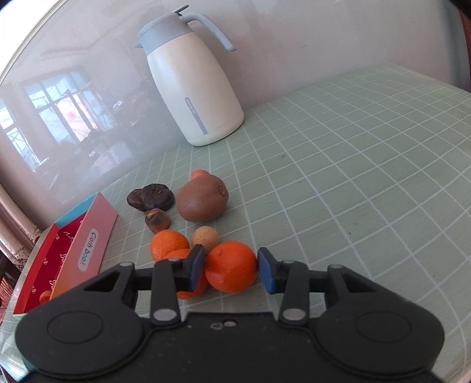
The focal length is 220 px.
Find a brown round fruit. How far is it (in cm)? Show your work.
Position in the image: (202, 200)
Opposite edges: (178, 211), (226, 187)
Apparent span = √((226 − 178)² + (211 − 187)²) = 54 px
True span ≈ 5.8 cm
Depth = focal length × true span ÷ apparent span = 220 × 5.8 ÷ 54 = 23.6 cm
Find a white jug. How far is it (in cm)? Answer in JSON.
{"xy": [192, 83], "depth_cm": 33.4}
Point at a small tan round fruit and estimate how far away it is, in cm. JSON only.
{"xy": [205, 236], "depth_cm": 19.5}
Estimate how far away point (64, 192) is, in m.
0.570
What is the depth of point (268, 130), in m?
0.345
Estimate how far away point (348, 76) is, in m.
0.401
